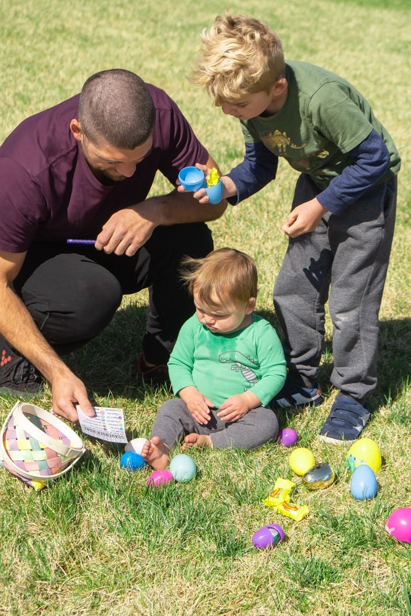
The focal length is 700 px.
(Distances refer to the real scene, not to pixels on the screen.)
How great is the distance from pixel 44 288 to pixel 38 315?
121 mm

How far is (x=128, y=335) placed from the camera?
383cm

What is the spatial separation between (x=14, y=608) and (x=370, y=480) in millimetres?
1332

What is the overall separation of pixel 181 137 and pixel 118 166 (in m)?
0.53

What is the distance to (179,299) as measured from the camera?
340cm

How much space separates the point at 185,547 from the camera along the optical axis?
7.81 feet

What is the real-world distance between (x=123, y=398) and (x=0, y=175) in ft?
3.80

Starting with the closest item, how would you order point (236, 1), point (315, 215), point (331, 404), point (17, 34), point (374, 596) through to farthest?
point (374, 596) → point (315, 215) → point (331, 404) → point (17, 34) → point (236, 1)

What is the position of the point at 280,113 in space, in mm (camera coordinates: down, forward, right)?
(-756, 2712, 290)

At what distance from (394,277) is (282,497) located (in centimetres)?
223

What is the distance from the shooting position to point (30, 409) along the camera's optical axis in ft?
8.55

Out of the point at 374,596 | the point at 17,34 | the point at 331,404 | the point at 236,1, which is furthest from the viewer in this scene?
the point at 236,1

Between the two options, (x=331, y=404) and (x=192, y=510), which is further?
(x=331, y=404)

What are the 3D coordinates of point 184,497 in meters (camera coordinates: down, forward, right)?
(0.70, 2.56, -0.08)

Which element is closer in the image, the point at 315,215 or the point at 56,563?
the point at 56,563

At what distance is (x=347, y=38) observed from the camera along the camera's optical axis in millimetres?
11950

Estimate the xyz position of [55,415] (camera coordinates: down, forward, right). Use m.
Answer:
(0.43, 2.76, -0.60)

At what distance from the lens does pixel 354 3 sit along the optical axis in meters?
16.1

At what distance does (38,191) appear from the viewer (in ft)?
9.32

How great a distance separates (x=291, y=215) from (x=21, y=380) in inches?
58.1

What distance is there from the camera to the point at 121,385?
3.44 meters

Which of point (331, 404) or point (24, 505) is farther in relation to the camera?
point (331, 404)

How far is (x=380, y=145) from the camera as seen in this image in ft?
8.61
